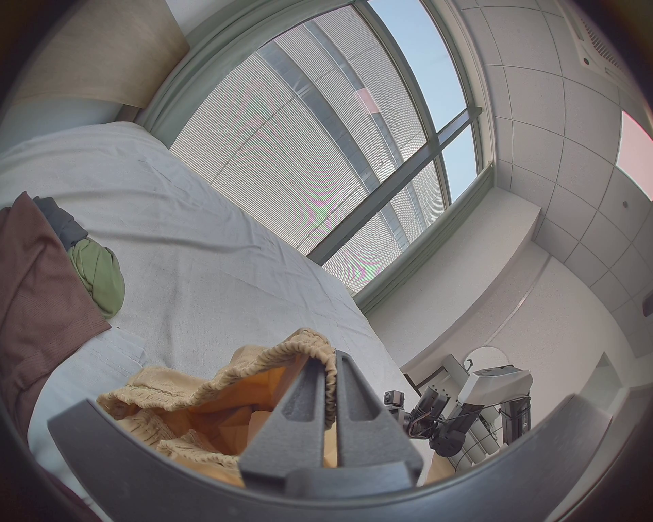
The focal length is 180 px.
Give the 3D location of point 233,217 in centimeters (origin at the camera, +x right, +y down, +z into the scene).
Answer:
(-44.9, -21.2, 78.1)

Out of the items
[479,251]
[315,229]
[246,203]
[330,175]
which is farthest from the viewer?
[479,251]

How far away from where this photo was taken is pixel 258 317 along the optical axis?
1.444 feet

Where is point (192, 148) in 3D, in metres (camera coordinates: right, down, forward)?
(-0.775, -0.655, 0.758)

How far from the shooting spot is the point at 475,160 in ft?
5.693

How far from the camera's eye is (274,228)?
1304 millimetres

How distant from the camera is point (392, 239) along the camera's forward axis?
1.818 metres

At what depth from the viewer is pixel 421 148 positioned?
140.6 cm

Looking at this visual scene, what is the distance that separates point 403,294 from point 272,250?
173.4 cm

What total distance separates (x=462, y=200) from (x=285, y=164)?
203.9cm

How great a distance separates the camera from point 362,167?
1.316 metres

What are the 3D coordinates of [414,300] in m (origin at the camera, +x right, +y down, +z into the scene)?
(1.042, 0.461, 1.916)

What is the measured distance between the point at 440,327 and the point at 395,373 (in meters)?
1.087

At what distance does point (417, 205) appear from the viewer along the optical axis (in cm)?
170.9

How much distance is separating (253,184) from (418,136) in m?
1.539

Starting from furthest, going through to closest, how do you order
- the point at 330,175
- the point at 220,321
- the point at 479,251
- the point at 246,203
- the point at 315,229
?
the point at 479,251 > the point at 315,229 > the point at 330,175 > the point at 246,203 > the point at 220,321

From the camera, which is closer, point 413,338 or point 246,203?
point 246,203

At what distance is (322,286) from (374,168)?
108.1 cm

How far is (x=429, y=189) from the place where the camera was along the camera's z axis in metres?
1.667

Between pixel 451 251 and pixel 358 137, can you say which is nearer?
pixel 358 137

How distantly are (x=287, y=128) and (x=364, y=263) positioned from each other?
1412 millimetres

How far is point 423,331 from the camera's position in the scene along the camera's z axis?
1694mm

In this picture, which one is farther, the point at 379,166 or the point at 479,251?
the point at 479,251
